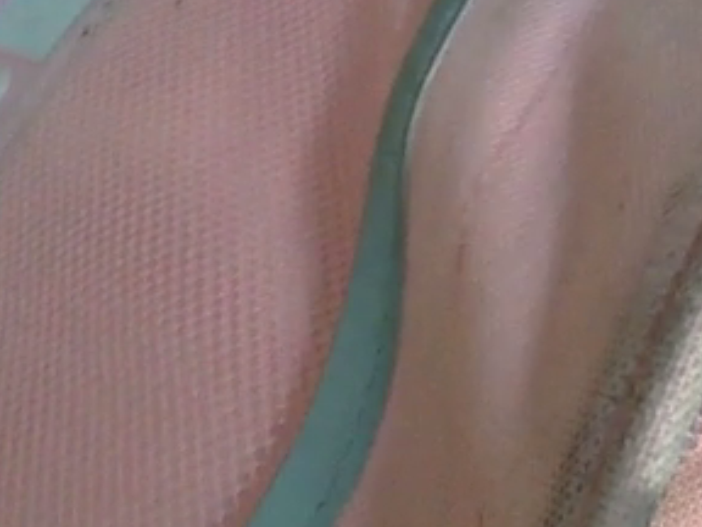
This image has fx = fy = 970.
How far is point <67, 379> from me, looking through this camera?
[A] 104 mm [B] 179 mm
[B]

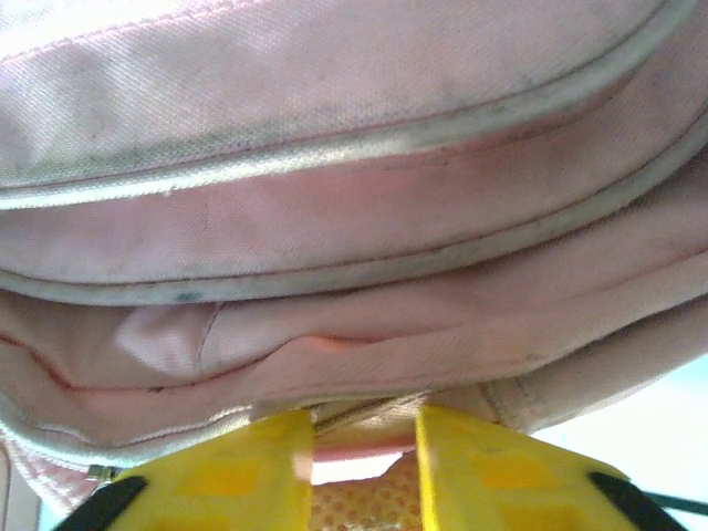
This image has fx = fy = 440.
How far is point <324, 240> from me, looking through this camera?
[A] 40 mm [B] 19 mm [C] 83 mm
[C]

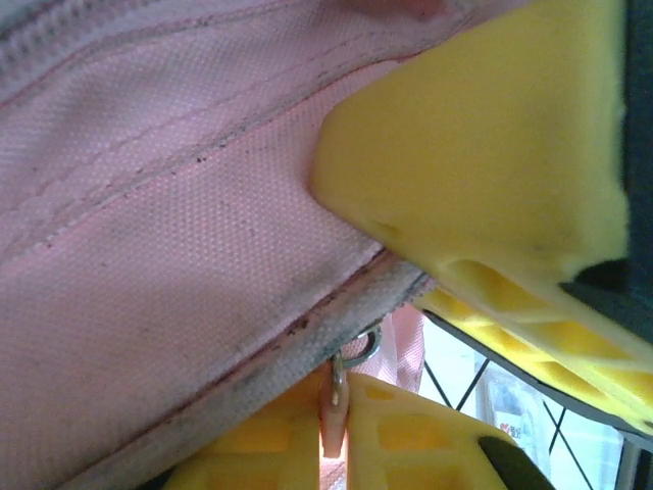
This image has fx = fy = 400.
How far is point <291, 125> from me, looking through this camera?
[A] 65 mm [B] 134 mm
[A]

